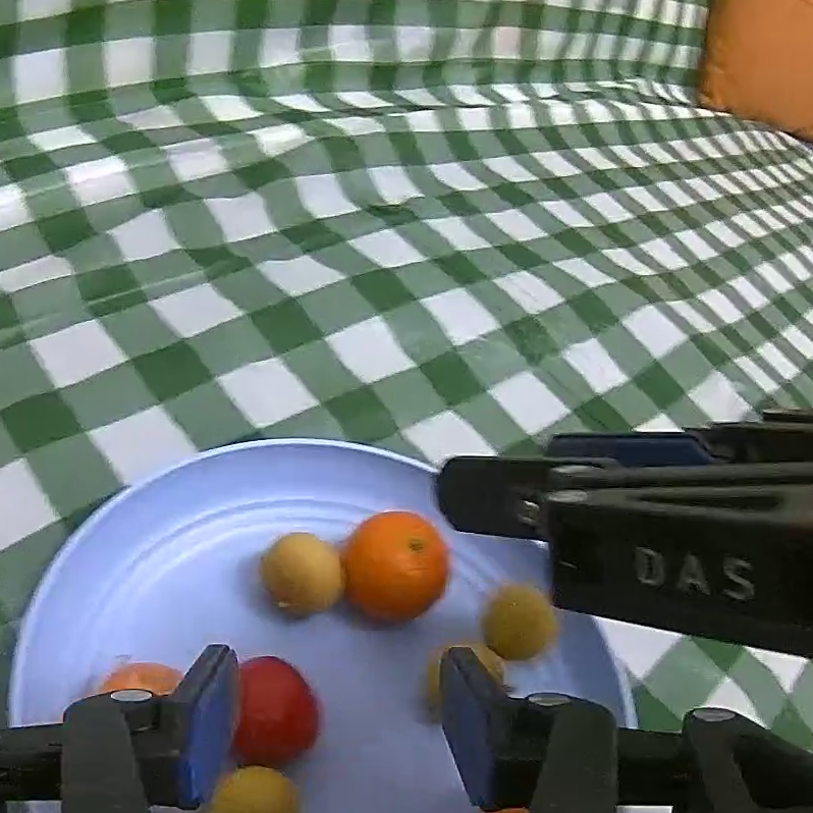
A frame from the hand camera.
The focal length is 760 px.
- Is the round orange fruit at column 394, row 561 too wide for gripper fingers that max out at 0.067 metres? (yes/no)
- No.
- Tell me the move, in the camera's own directions (left/right, up/down, forward/back), that brings the round orange fruit at column 394, row 561 to where the blue plate at column 157, row 575 is. (in m)
- 0.078 metres to the left, 0.005 metres down and 0.000 metres forward.
